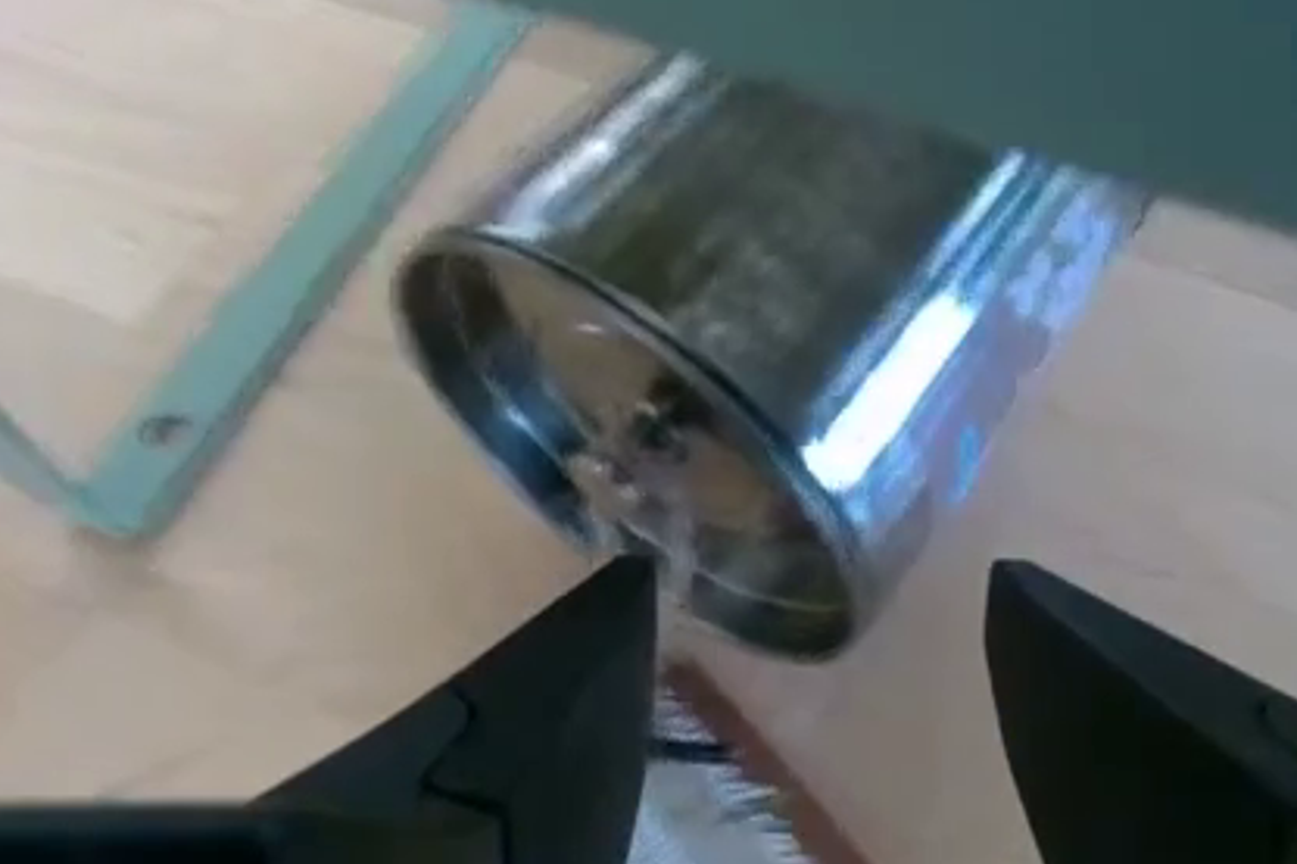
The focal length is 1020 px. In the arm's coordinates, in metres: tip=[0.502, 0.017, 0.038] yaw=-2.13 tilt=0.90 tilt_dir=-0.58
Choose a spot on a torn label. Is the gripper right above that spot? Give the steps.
Torn label: pixel (743, 856)
Where the gripper would land: (796, 725)
Error right in the image ~ -0.008 m
Error up in the image ~ -0.019 m
Image right, in the arm's axes = (cos(yaw), sin(yaw)) = (cos(-2.13), sin(-2.13)) = (-0.531, -0.848)
Image up, in the arm's axes = (-sin(yaw), cos(yaw)) = (0.848, -0.531)
Move = error right * image right + error up * image up = -0.008 * (-0.531, -0.848) + (-0.019) * (0.848, -0.531) = (-0.012, 0.017) m
Target = tip + move = (0.502, 0.017) + (-0.012, 0.017) = (0.490, 0.034) m
Distance to move = sqrt((-0.012)**2 + 0.017**2) = 0.021 m
Lined up (within 0.02 m)? 0.021 >= 0.02, so no
